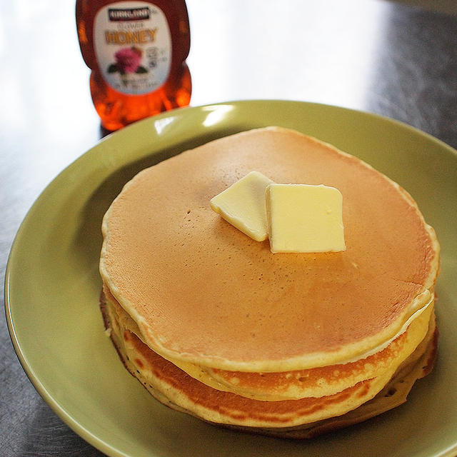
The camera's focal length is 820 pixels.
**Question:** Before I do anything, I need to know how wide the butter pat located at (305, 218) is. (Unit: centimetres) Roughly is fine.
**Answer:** 3 cm

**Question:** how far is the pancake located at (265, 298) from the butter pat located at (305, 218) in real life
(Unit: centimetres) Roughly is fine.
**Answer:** 4 cm

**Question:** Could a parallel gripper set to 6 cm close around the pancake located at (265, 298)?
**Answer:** no

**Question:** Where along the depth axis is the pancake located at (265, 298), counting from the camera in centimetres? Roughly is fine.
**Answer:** 34 cm

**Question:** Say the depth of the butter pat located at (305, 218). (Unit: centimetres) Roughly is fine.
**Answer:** 35 cm

